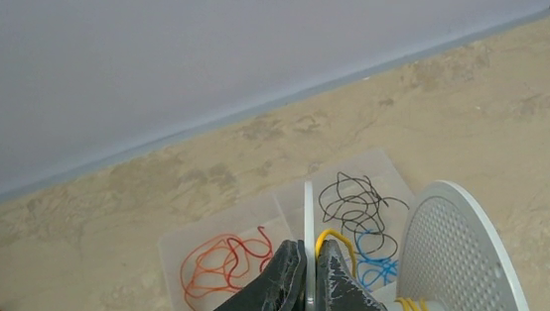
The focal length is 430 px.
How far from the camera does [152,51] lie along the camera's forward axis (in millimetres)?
625

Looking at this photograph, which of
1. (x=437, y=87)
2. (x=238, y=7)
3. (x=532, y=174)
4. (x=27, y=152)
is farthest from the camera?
(x=27, y=152)

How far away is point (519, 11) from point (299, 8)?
416mm

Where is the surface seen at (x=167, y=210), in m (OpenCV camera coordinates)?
(-0.146, 0.077, 0.611)

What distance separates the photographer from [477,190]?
513mm

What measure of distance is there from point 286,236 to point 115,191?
0.28m

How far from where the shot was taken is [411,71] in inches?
26.87

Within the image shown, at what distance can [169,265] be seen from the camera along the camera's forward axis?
502 mm

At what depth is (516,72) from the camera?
62.9 cm

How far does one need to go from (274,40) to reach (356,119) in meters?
0.17

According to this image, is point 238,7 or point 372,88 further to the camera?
point 372,88

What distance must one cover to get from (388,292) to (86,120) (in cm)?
50.7

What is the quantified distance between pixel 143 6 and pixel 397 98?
0.38 metres

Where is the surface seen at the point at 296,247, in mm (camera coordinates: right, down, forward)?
(7, 28, 131)

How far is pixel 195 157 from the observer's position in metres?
0.67

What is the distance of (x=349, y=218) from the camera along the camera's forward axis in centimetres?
52.0

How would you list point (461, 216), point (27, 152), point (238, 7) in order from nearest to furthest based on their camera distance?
point (461, 216)
point (238, 7)
point (27, 152)

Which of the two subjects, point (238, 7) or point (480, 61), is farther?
point (480, 61)

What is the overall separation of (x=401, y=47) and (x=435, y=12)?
0.251 feet

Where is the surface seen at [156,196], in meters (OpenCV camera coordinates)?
(-0.165, 0.059, 0.632)

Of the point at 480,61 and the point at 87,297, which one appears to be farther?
the point at 480,61

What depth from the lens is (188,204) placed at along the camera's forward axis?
0.61 meters

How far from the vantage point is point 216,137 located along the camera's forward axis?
68.3cm
